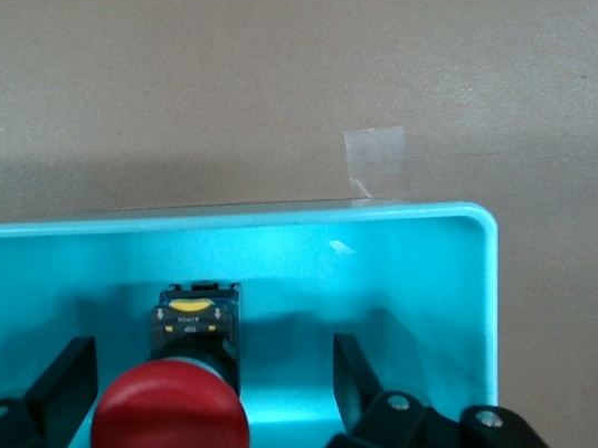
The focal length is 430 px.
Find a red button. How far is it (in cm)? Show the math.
Pixel: (164, 403)
Edges: (98, 403), (240, 403)
Size in pixels = 240 - 98 = 142 px
Actual size: about 3.3 cm
Distance = focal length * actual size / size in pixels = 430 * 3.3 / 142 = 10.0 cm
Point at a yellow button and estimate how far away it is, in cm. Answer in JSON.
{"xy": [184, 305], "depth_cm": 13.4}
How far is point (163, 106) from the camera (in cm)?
17.2
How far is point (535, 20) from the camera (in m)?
0.17
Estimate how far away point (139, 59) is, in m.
0.17
